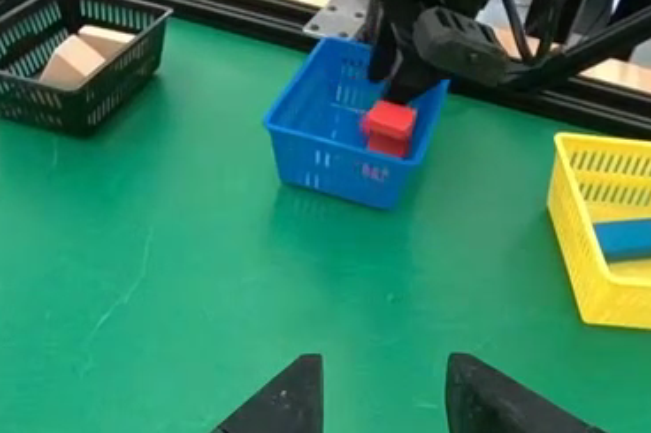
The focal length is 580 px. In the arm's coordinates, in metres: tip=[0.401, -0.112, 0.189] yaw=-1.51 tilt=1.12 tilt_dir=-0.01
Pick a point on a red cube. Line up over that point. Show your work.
Red cube: pixel (391, 126)
Where the gripper would land: below the image
Error right in the image ≈ 0.046 m
Error up in the image ≈ 0.298 m
Image right, in the arm's axes = (cos(yaw), sin(yaw)) = (cos(-1.51), sin(-1.51)) = (0.061, -0.998)
Image up, in the arm's axes = (-sin(yaw), cos(yaw)) = (0.998, 0.061)
Move = error right × image right + error up × image up = 0.046 × (0.061, -0.998) + 0.298 × (0.998, 0.061) = (0.300, -0.028) m
New position = tip + move = (0.401, -0.112) + (0.300, -0.028) = (0.701, -0.140) m
Length of the move = √(0.300² + (-0.028)²) = 0.301 m
Already lined up (within 0.02 m)? 0.301 ≥ 0.02, so no
